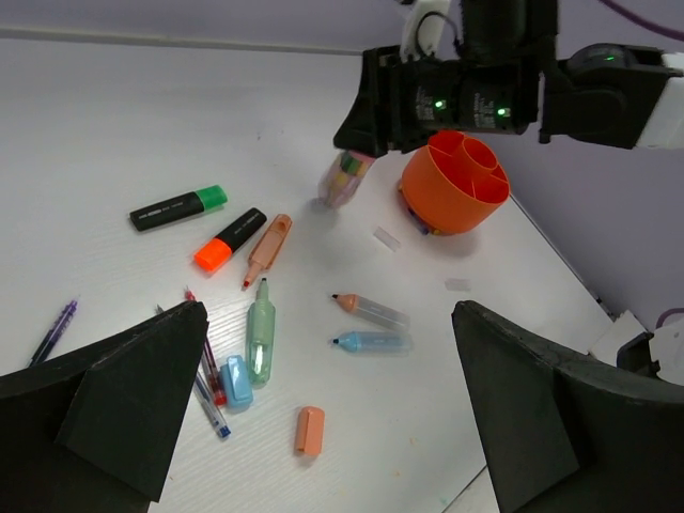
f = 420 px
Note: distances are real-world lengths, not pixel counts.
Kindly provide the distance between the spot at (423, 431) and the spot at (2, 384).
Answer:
About 43.0 centimeters.
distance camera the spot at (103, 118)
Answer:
Close to 47.9 centimeters.
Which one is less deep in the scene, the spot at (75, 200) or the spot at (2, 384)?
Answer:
the spot at (2, 384)
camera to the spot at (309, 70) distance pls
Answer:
Around 72.9 centimeters.
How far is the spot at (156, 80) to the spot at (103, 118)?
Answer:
Best guess: 10.7 centimeters.
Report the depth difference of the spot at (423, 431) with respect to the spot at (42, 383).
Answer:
It's 37.3 centimeters farther away.
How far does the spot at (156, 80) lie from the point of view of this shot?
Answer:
I'd say 55.0 centimeters.
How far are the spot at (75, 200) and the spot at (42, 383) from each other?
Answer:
40.8 centimeters or so.
